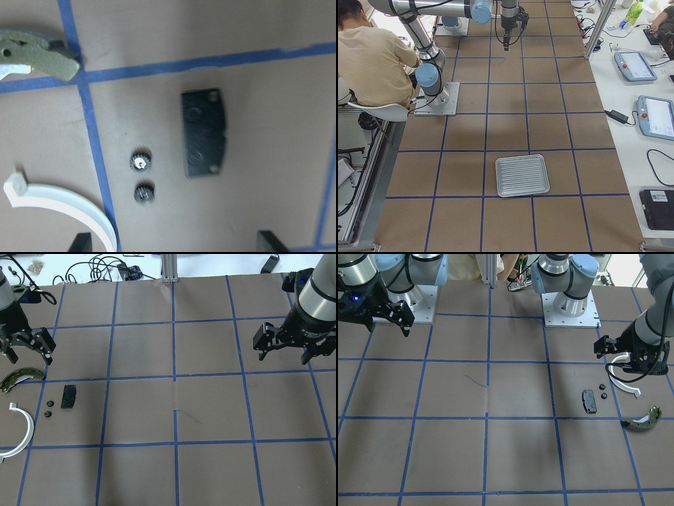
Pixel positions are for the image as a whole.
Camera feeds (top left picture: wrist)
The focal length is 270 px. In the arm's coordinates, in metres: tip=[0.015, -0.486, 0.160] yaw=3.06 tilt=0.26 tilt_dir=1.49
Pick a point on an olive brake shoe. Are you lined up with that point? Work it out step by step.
Olive brake shoe: at (34, 49)
Spot straight below the gripper: (163, 153)
Error right in the image ≈ -0.097 m
Error up in the image ≈ 0.104 m
Image right, in the arm's axes = (cos(yaw), sin(yaw)) = (cos(3.06), sin(3.06)) = (-0.997, 0.082)
Image up, in the arm's axes = (-sin(yaw), cos(yaw)) = (-0.082, -0.997)
Move = error right × image right + error up × image up = -0.097 × (-0.997, 0.082) + 0.104 × (-0.082, -0.997) = (0.088, -0.112) m
Goal = tip + move = (0.015, -0.486) + (0.088, -0.112) = (0.103, -0.598) m
Length of the move = √(0.088² + (-0.112)²) = 0.142 m
Lined up (within 0.02 m)? 0.142 ≥ 0.02, so no
